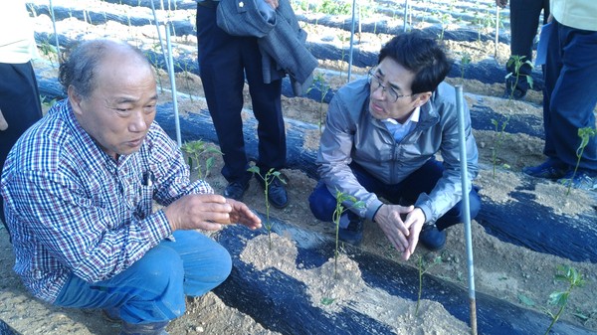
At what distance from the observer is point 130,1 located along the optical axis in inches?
342

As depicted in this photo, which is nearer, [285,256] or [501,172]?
[285,256]

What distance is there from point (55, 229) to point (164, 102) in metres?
2.54

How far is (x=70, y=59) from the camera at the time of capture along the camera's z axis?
1431 mm

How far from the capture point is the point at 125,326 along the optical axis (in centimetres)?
171

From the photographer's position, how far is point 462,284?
2223mm

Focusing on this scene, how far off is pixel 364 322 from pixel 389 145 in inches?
32.5

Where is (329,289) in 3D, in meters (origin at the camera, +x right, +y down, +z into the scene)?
(0.13, 0.51, 2.02)

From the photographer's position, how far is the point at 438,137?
2.29 meters

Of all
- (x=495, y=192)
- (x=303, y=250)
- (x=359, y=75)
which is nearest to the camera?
(x=303, y=250)

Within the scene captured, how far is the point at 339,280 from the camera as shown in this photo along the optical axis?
208 cm

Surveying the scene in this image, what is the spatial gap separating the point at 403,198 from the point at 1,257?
200cm

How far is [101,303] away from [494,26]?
18.8 feet

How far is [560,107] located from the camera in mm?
2840

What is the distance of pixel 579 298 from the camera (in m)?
2.18

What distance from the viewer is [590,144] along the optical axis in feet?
9.54

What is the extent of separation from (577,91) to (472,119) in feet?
3.30

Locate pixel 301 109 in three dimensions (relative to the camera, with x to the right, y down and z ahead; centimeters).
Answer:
(3, -49, 413)

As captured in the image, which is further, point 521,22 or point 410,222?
point 521,22

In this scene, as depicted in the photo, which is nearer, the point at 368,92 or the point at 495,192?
the point at 368,92

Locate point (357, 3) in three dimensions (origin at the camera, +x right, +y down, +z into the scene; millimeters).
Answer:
(780, -2163, 6379)

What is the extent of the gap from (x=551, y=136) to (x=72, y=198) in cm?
274

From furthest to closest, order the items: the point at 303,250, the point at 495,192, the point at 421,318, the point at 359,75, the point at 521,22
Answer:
the point at 359,75, the point at 521,22, the point at 495,192, the point at 303,250, the point at 421,318
